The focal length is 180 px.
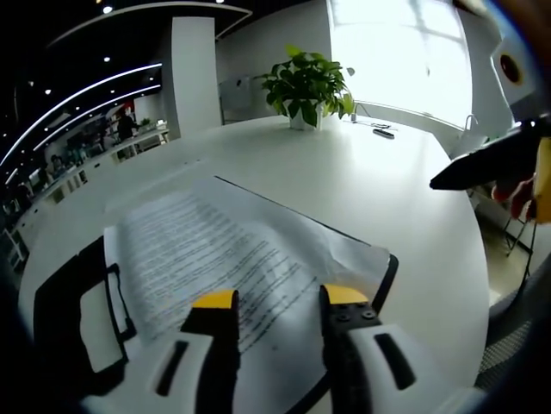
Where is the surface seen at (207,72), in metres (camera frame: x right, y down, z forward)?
(-1.097, -2.096, 2.079)

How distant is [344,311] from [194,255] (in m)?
0.14

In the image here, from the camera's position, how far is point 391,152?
1.446ft

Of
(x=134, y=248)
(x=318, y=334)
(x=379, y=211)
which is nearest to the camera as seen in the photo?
(x=318, y=334)

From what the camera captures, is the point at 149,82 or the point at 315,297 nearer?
the point at 315,297

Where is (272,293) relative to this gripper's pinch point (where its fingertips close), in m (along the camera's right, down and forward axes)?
(-0.007, 0.003, 0.003)

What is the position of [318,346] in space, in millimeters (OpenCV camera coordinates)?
(24, 83, 83)

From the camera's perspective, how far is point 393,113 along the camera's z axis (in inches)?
61.37

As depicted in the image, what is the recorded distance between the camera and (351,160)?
36.7 centimetres

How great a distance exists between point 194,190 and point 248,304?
21.8cm

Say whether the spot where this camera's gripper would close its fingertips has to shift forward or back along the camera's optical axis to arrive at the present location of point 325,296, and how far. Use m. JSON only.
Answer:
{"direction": "back", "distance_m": 0.019}

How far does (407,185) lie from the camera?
26.6cm

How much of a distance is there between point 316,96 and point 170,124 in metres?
2.73

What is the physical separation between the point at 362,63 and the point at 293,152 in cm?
215.4

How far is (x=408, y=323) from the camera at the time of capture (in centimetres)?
8.9

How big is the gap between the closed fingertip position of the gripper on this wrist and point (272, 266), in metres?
0.03

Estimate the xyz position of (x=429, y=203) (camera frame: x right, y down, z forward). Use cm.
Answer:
(24.3, -0.6, 21.6)

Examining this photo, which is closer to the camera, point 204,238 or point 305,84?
point 204,238

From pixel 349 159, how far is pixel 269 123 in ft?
2.15

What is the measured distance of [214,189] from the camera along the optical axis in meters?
0.27

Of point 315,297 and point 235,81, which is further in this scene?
point 235,81

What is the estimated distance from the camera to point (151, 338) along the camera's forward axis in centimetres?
8.0

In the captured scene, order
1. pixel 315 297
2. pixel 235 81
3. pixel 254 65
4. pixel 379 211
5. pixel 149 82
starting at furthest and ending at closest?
1. pixel 149 82
2. pixel 235 81
3. pixel 254 65
4. pixel 379 211
5. pixel 315 297

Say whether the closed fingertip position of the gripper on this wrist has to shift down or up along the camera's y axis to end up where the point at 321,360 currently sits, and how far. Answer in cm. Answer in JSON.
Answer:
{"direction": "down", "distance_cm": 3.0}

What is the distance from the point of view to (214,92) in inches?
93.25

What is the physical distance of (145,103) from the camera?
436.7 cm

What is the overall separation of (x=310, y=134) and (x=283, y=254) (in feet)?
1.81
